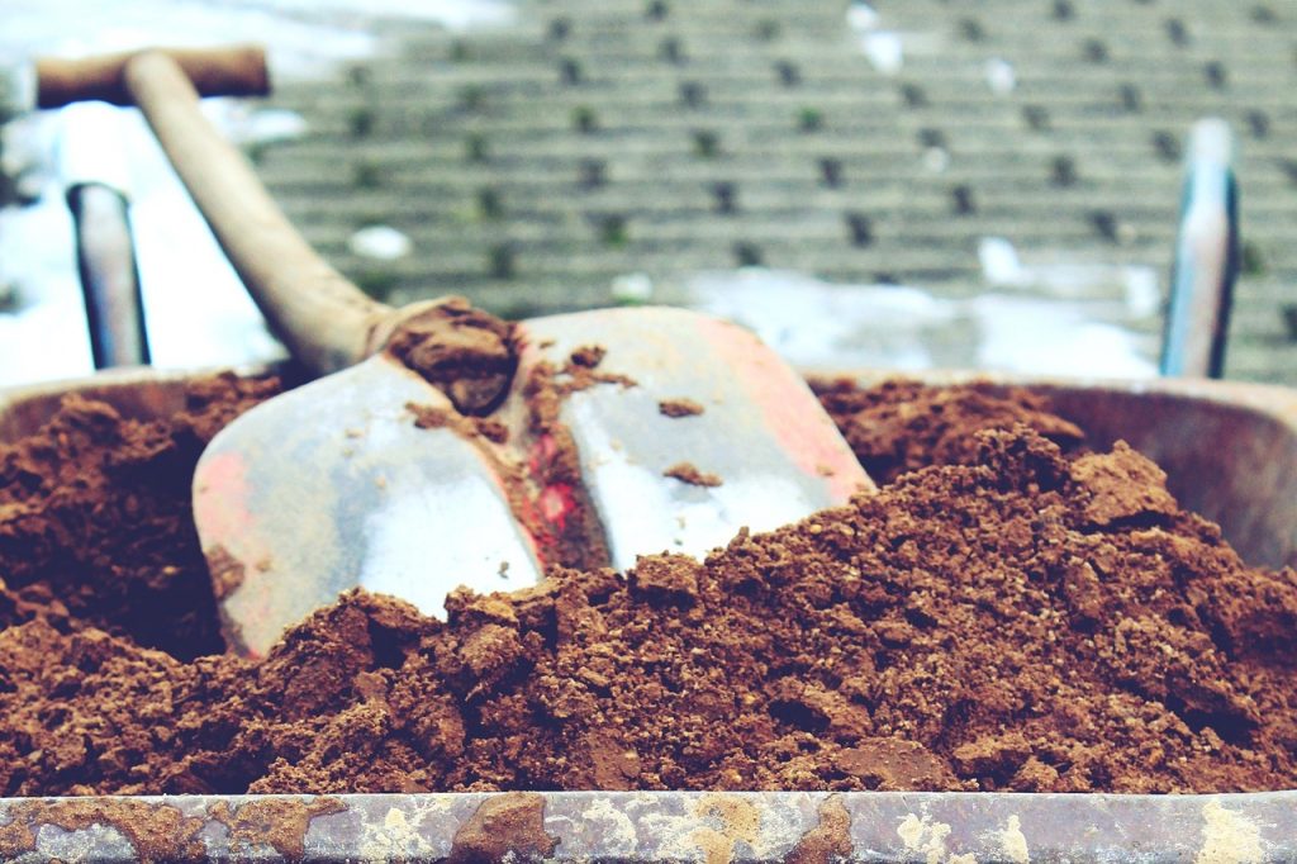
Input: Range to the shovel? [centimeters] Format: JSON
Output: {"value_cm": 105.0}
